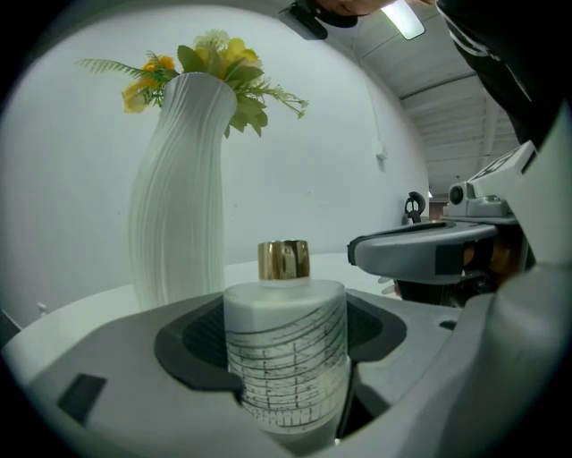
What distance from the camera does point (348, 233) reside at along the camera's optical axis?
0.540 meters

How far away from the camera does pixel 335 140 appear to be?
1.562 ft

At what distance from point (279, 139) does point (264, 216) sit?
24.5 cm

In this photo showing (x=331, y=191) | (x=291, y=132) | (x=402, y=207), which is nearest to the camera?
(x=291, y=132)

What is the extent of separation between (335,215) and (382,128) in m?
0.787

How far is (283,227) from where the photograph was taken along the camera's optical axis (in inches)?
16.05

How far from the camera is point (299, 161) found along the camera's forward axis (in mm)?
412

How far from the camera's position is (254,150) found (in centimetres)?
34.6

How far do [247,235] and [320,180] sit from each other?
312mm

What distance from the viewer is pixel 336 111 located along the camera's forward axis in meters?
0.472

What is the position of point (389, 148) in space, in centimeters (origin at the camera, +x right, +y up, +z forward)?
(70.9, 54.2, 71.1)

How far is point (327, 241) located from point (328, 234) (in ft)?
0.089

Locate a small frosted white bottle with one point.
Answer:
(287,352)

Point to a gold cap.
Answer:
[284, 260]

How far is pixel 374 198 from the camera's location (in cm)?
62.3

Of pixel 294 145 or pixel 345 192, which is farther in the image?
pixel 345 192

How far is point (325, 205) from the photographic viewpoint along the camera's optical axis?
47.3 cm

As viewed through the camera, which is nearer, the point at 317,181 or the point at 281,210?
the point at 281,210

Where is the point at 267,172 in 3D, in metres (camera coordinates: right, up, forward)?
(-0.053, 0.161, 0.370)
